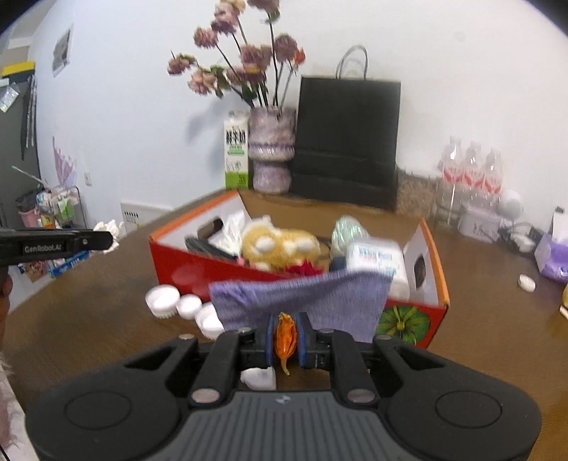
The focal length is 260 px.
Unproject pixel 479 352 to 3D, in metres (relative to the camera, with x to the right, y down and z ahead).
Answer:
(0.223, 0.110, 0.227)

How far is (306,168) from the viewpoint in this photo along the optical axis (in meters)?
0.645

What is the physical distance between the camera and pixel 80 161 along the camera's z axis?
122.7cm

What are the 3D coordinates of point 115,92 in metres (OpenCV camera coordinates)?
(-0.825, -0.796, 0.901)

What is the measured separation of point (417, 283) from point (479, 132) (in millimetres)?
547

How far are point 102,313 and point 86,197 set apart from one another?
5.169 feet

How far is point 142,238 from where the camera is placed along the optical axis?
46.0cm

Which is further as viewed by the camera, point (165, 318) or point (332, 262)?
point (332, 262)

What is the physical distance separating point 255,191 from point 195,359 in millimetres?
704

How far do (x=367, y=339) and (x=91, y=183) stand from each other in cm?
171.2

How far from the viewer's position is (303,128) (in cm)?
60.5

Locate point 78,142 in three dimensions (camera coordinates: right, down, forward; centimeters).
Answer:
(-130.2, -71.9, 116.7)

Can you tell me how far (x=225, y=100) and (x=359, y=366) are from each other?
2.971 feet

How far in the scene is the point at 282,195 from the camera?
0.709 meters

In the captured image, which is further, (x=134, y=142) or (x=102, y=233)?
(x=134, y=142)

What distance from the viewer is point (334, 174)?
623 millimetres

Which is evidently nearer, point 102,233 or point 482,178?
point 102,233

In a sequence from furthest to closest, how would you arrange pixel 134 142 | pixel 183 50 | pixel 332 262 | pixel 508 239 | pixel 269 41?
pixel 134 142 > pixel 183 50 > pixel 269 41 > pixel 508 239 > pixel 332 262

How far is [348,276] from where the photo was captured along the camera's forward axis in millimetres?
198

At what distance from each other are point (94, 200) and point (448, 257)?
1761 mm

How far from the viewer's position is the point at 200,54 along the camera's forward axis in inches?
27.49

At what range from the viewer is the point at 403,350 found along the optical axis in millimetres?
78

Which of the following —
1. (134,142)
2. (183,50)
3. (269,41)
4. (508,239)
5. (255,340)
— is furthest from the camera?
(134,142)
